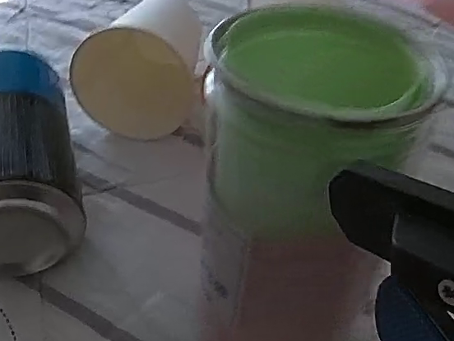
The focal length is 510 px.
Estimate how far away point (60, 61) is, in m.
0.367
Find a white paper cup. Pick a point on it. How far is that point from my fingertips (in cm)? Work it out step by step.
Where the fingertips would meet: pixel (160, 262), depth ≈ 13.1 cm
White paper cup: pixel (134, 72), depth ≈ 28.0 cm
Ahead = object depth - fingertip depth = 28.0 - 13.1 = 14.9 cm
Right of the fingertips ≈ -1.5 cm
Down from the fingertips ≈ -6.6 cm
Straight-line distance = √(ahead² + right² + down²) = √(14.9² + (-1.5)² + (-6.6)²) = 16.4 cm
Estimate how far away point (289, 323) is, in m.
0.155
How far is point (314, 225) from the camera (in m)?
0.127
